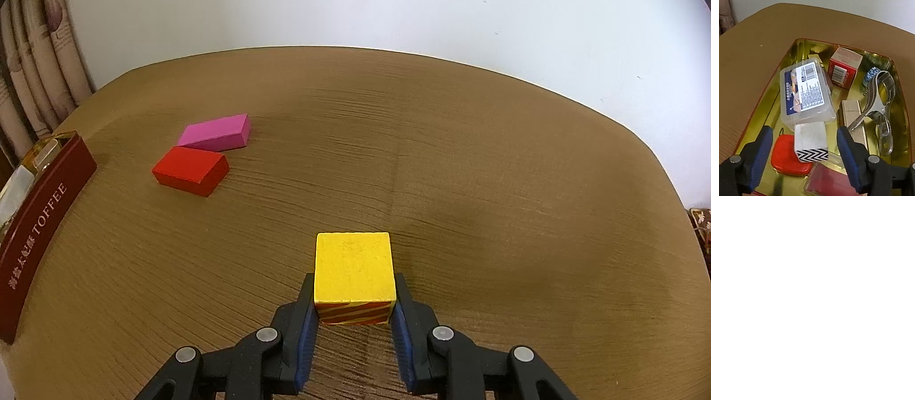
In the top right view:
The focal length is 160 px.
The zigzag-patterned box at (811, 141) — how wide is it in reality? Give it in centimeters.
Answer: 3.0
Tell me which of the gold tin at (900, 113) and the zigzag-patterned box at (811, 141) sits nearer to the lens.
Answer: zigzag-patterned box
